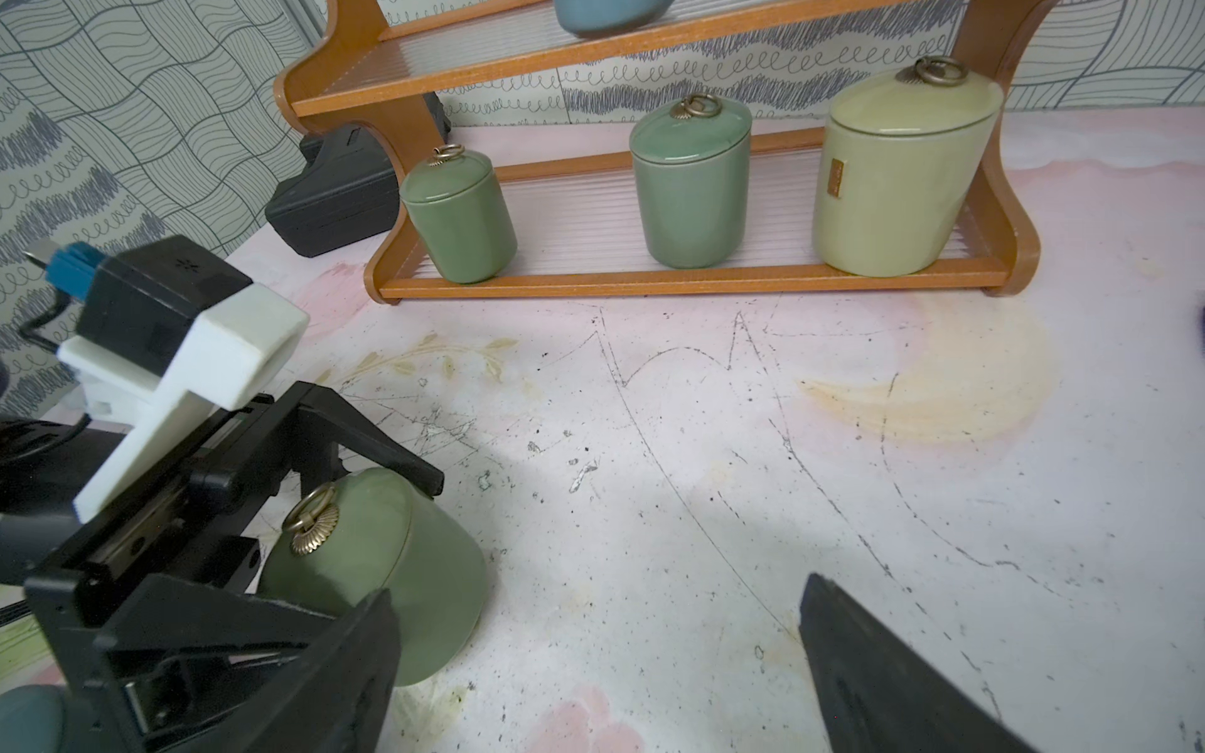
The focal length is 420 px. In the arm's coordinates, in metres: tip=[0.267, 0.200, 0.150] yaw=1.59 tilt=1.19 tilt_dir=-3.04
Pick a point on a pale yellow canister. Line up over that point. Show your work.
Pale yellow canister: at (910, 123)
Spot straight below the gripper: (660, 687)
Offset right in the picture ~ 0.157 m
Offset up in the picture ~ 0.203 m
Picture right, in the arm's axes = (cos(yaw), sin(yaw)) = (cos(1.59), sin(1.59)) = (-0.019, 1.000)
Picture up, in the arm's axes = (-sin(yaw), cos(yaw)) = (-1.000, -0.019)
Move = offset right * picture right + offset up * picture up = 0.157 * (-0.019, 1.000) + 0.203 * (-1.000, -0.019) = (-0.206, 0.153) m
Goal = tip + move = (0.267, 0.200) + (-0.206, 0.153) = (0.061, 0.353) m
Distance to move = sqrt((-0.206)**2 + 0.153**2) = 0.257 m
Lined up before moving (within 0.02 m)? 0.257 >= 0.02, so no
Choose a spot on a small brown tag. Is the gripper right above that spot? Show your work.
Small brown tag: at (838, 165)
Spot straight below the gripper: (660, 687)
Offset right in the picture ~ 0.132 m
Offset up in the picture ~ 0.218 m
Picture right, in the arm's axes = (cos(yaw), sin(yaw)) = (cos(1.59), sin(1.59)) = (-0.019, 1.000)
Picture up, in the arm's axes = (-sin(yaw), cos(yaw)) = (-1.000, -0.019)
Move = offset right * picture right + offset up * picture up = 0.132 * (-0.019, 1.000) + 0.218 * (-1.000, -0.019) = (-0.221, 0.128) m
Goal = tip + move = (0.267, 0.200) + (-0.221, 0.128) = (0.046, 0.328) m
Distance to move = sqrt((-0.221)**2 + 0.128**2) = 0.255 m
Lined up (within 0.02 m)? 0.255 >= 0.02, so no
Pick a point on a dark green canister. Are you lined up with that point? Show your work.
Dark green canister: at (366, 534)
Spot straight below the gripper: (660, 687)
Offset right in the picture ~ -0.112 m
Offset up in the picture ~ 0.042 m
Picture right, in the arm's axes = (cos(yaw), sin(yaw)) = (cos(1.59), sin(1.59)) = (-0.019, 1.000)
Picture up, in the arm's axes = (-sin(yaw), cos(yaw)) = (-1.000, -0.019)
Move = offset right * picture right + offset up * picture up = -0.112 * (-0.019, 1.000) + 0.042 * (-1.000, -0.019) = (-0.040, -0.113) m
Goal = tip + move = (0.267, 0.200) + (-0.040, -0.113) = (0.227, 0.087) m
Distance to move = sqrt((-0.040)**2 + (-0.113)**2) = 0.120 m
Lined up (within 0.02 m)? 0.120 >= 0.02, so no
